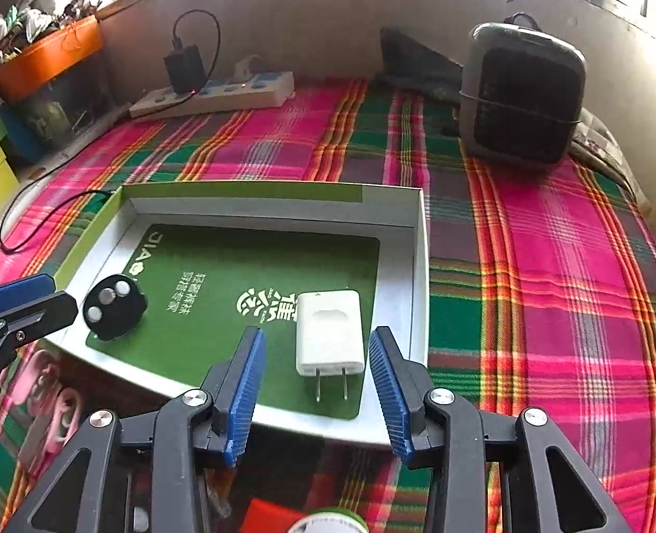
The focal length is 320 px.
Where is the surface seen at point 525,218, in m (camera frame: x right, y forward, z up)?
(0.159, 0.221, 0.037)

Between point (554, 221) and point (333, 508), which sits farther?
point (554, 221)

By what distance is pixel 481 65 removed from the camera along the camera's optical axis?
0.676ft

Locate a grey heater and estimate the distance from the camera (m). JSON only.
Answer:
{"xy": [520, 94], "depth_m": 0.206}

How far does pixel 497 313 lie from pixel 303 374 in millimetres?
118

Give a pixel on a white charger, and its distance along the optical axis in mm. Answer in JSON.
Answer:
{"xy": [329, 331], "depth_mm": 153}

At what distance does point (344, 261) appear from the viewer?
203 millimetres

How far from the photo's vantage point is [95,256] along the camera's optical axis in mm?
206

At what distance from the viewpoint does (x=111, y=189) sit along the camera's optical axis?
0.288 m

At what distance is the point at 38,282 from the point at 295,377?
0.167m

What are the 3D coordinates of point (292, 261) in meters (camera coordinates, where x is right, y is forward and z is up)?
(-0.023, 0.206, 0.003)

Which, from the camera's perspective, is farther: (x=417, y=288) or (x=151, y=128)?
(x=151, y=128)

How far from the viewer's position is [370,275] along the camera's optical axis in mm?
194

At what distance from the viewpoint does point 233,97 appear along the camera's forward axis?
35.8cm

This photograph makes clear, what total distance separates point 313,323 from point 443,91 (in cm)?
34.8

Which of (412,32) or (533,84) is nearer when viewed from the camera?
(533,84)

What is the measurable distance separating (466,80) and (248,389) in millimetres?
286

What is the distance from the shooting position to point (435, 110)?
1.111 ft

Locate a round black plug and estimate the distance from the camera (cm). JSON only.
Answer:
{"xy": [113, 306], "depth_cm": 17.1}

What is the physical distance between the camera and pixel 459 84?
331mm
